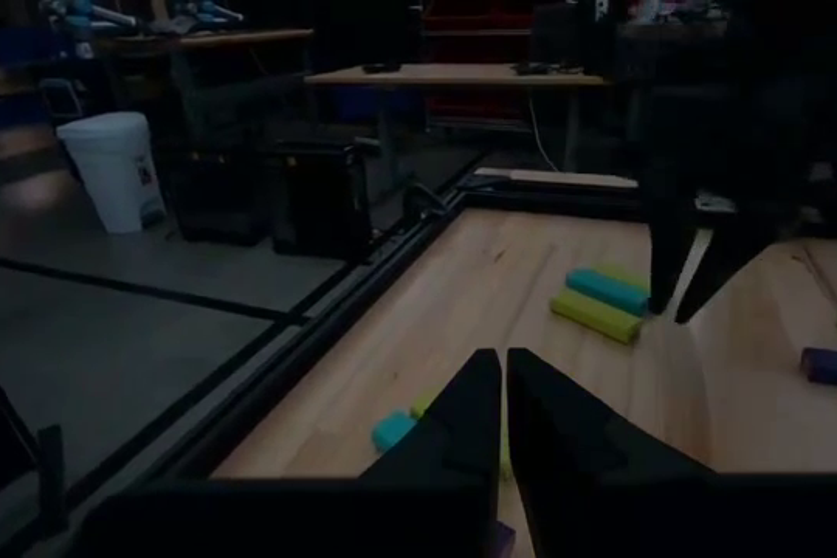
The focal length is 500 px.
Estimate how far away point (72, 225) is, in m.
3.061
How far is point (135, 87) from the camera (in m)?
3.223
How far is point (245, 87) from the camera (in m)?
3.387
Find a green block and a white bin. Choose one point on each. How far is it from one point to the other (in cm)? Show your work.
Green block: at (617, 324), depth ≈ 39.6 cm
White bin: at (107, 138), depth ≈ 269.6 cm
Gap across the image ≈ 218.5 cm
Depth gap = 269.6 − 39.6 = 230.0 cm
Total distance = √(gap across the image² + depth gap²) = √(218.5² + 230.0²) = 317.2 cm
